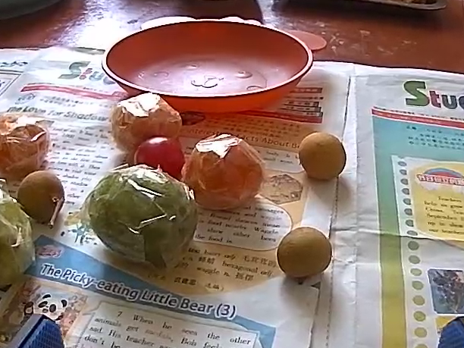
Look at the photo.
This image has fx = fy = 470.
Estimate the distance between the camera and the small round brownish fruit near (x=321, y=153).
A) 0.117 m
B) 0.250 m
B) 0.250 m
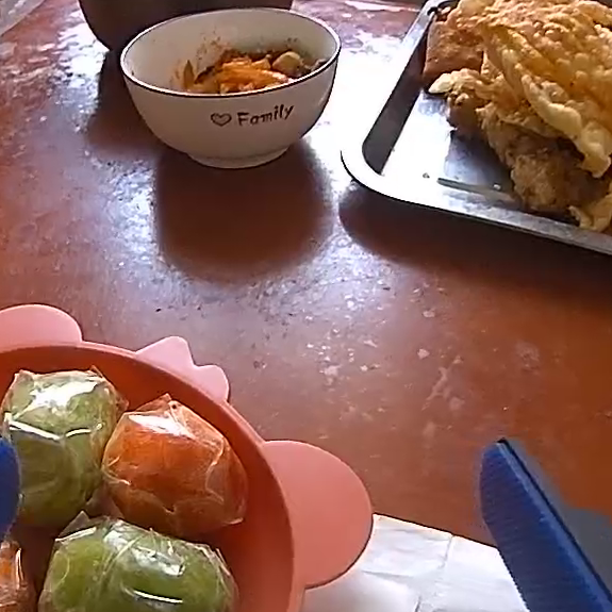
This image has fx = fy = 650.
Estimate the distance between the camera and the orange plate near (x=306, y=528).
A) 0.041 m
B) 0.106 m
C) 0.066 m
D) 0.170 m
D) 0.170 m
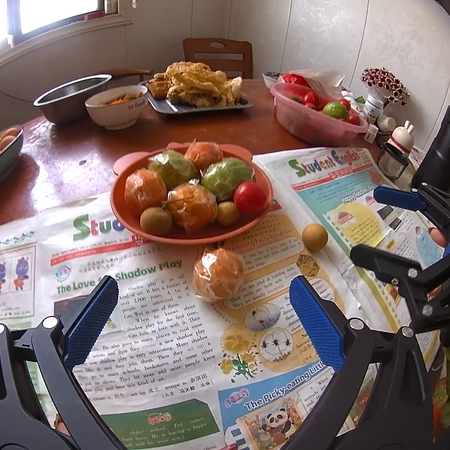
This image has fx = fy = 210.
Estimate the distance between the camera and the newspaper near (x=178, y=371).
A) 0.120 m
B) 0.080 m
A) 0.120 m
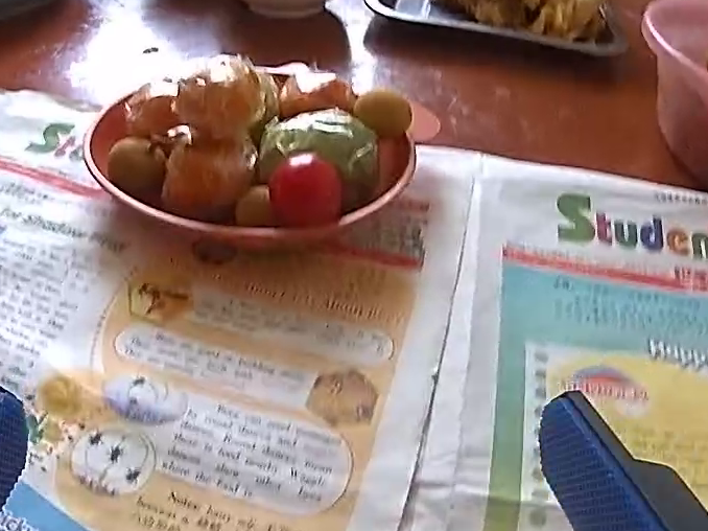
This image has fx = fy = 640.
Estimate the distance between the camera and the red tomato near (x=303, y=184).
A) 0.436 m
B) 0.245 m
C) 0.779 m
B) 0.245 m
